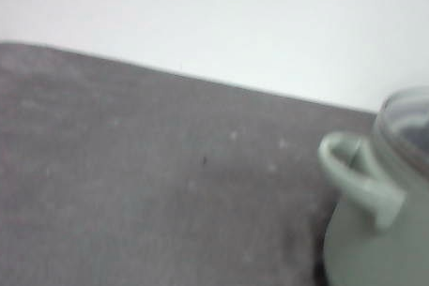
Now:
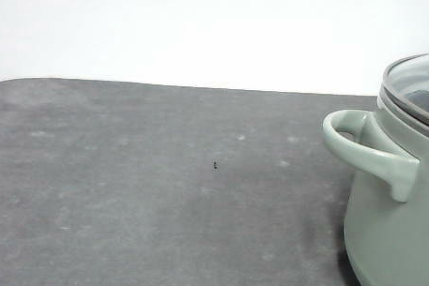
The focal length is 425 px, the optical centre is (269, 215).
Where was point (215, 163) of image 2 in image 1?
[205, 158]
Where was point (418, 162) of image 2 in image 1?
[402, 198]
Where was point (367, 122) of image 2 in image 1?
[361, 148]
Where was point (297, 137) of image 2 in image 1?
[287, 142]
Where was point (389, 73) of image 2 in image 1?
[386, 102]
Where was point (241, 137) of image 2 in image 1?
[233, 135]
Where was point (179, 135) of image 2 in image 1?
[172, 124]
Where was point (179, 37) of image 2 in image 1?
[183, 25]
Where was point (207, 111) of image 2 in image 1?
[202, 103]
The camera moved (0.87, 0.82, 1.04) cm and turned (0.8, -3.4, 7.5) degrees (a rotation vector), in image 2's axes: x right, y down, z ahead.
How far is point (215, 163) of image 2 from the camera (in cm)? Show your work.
In image 1: (205, 158)
Lens distortion: small
Corrected for the turn = (205, 158) rotated by (-0.8, 3.4, -7.5) degrees = (224, 172)
Disparity in x = 224 - 215 = 9 px, too small to triangulate
Depth ≈ 47.2 cm
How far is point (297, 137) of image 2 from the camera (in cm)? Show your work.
In image 1: (287, 142)
Lens distortion: small
Corrected for the turn = (287, 142) rotated by (-0.8, 3.4, -7.5) degrees = (303, 144)
Disparity in y = 144 - 137 = 7 px, too small to triangulate
Depth ≈ 55.2 cm
